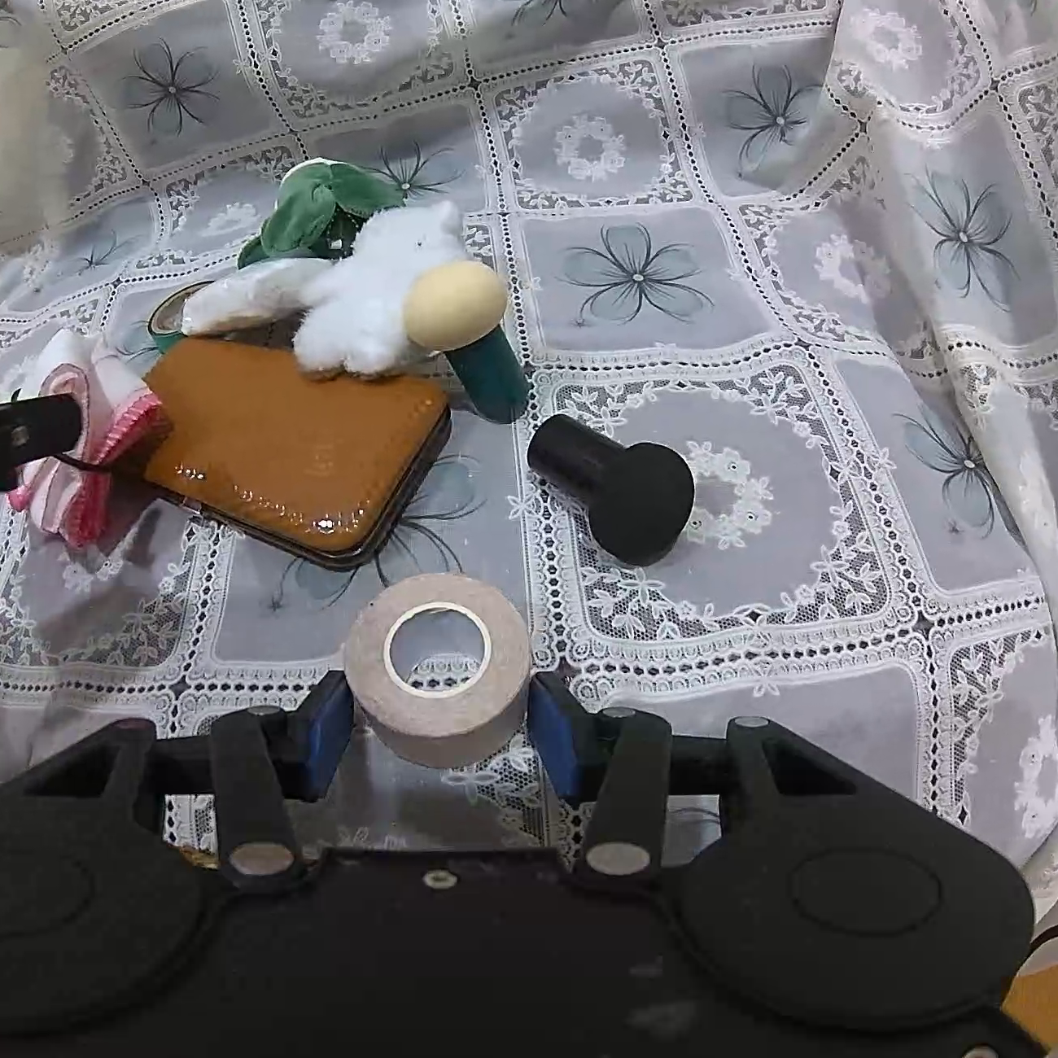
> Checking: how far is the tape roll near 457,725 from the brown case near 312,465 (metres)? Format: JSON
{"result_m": 0.120}
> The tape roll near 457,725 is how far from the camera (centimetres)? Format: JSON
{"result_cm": 11.4}
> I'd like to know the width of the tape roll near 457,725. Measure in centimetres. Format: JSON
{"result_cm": 3.7}
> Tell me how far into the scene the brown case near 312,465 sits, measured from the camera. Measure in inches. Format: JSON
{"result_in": 8.1}
